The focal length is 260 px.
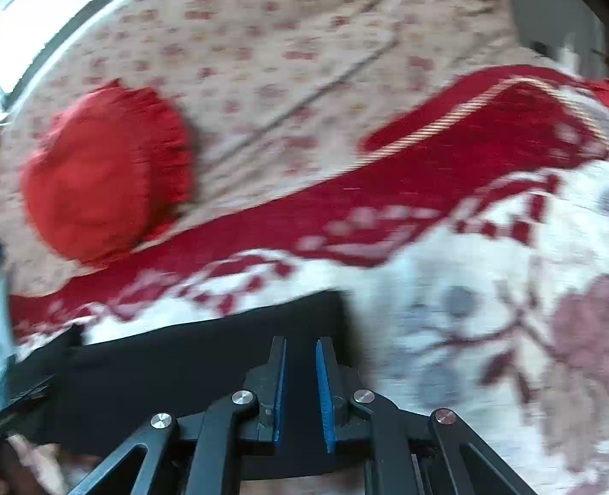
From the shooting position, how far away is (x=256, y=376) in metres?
0.09

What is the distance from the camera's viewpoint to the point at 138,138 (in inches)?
12.28

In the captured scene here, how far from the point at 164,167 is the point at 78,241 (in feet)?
0.73

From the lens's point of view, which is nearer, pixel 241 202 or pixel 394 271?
pixel 394 271

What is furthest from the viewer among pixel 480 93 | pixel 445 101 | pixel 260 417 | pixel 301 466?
pixel 445 101

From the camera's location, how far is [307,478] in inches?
4.60

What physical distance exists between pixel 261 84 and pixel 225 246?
289 mm

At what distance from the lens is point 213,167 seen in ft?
1.35

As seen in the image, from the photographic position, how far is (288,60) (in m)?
0.37

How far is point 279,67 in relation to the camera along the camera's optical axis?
0.37 meters

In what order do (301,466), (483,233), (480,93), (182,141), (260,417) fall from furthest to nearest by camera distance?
(182,141) > (480,93) > (483,233) > (301,466) > (260,417)

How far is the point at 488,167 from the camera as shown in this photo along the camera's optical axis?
0.21m

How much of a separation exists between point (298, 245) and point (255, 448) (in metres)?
0.19

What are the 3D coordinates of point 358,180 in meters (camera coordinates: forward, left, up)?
(0.285, -0.059, 0.076)

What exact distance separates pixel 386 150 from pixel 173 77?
0.40 metres

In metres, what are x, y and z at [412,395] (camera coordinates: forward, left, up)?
(0.130, -0.066, -0.086)

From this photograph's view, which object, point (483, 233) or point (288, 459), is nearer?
point (288, 459)

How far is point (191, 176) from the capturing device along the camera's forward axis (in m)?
0.40

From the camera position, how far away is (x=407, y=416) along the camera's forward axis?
67 mm

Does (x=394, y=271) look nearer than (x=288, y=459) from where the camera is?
No

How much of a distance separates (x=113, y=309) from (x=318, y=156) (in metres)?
0.37

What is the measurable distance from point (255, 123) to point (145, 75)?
263 mm

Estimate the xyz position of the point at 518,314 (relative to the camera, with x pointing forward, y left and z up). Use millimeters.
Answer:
(132, -145, -39)
